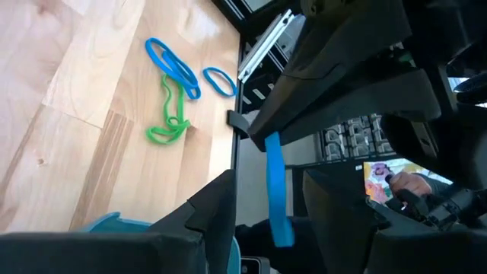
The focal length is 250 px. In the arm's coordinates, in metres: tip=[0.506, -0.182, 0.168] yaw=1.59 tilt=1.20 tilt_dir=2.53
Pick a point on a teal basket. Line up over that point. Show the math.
Teal basket: at (100, 225)
Where the gripper would land: (81, 220)
Gap right in the picture: about -0.010 m, ignoring height (the point only appears right of the landing spot because of the viewpoint)
Gap up in the picture: about -0.010 m
Picture right, in the arm's axes = (cos(yaw), sin(yaw)) = (cos(1.59), sin(1.59)) = (-0.019, 1.000)
Picture up, in the arm's axes = (-sin(yaw), cos(yaw)) = (-1.000, -0.019)
Move = gap right * picture right + gap up * picture up = -0.010 * (-0.019, 1.000) + (-0.010) * (-1.000, -0.019) = (0.010, -0.010) m
New position = tip + move = (0.506, -0.182) + (0.010, -0.010) = (0.516, -0.192) m
Length of the move = sqrt(0.010^2 + (-0.010)^2) = 0.014 m
Lined up to begin with (within 0.02 m)? 0.014 < 0.02, so yes
